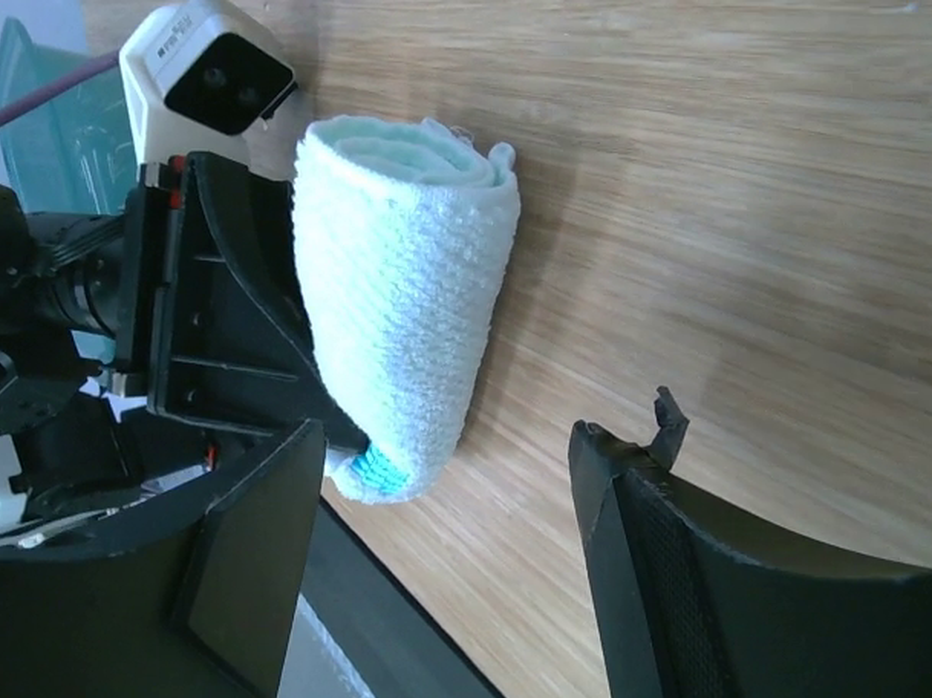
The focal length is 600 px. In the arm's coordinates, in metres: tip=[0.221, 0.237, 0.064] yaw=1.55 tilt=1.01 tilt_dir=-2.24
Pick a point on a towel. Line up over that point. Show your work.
Towel: at (403, 215)
Spot straight below the gripper: (589, 389)
Error right in the picture ≈ -0.026 m
Error up in the picture ≈ 0.051 m
Picture right, in the arm's axes = (cos(yaw), sin(yaw)) = (cos(1.55), sin(1.55)) = (0.021, 1.000)
Picture up, in the arm's axes = (-sin(yaw), cos(yaw)) = (-1.000, 0.021)
Move = error right · picture right + error up · picture up = -0.026 · (0.021, 1.000) + 0.051 · (-1.000, 0.021) = (-0.052, -0.025) m
Goal = tip + move = (0.221, 0.237) + (-0.052, -0.025) = (0.169, 0.212) m
Distance to move = √((-0.052)² + (-0.025)²) = 0.058 m
Lined up already (within 0.02 m)? 0.058 ≥ 0.02, so no
